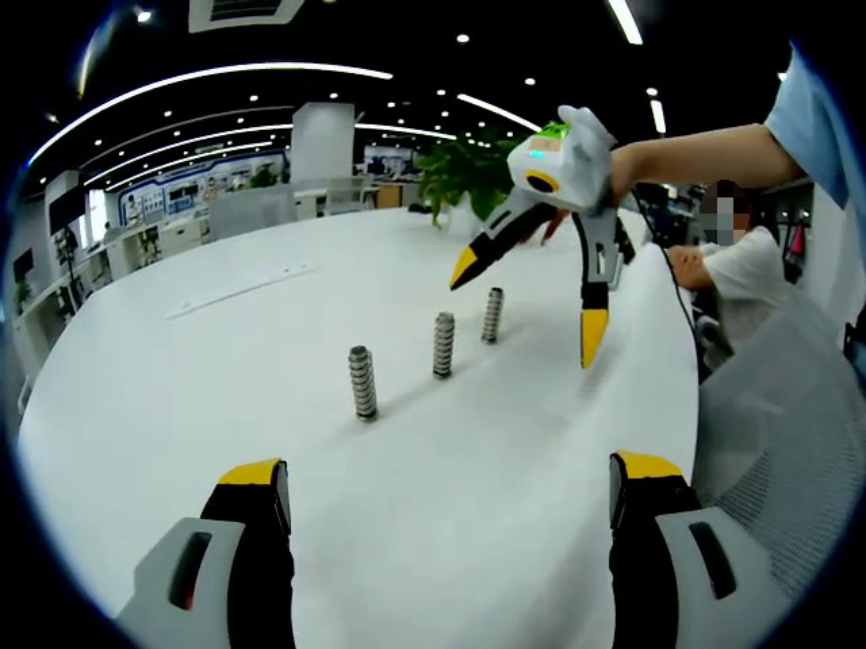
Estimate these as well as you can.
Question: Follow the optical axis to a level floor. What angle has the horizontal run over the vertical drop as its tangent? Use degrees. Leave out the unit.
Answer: 60

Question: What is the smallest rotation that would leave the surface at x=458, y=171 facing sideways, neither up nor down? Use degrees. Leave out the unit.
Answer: 1

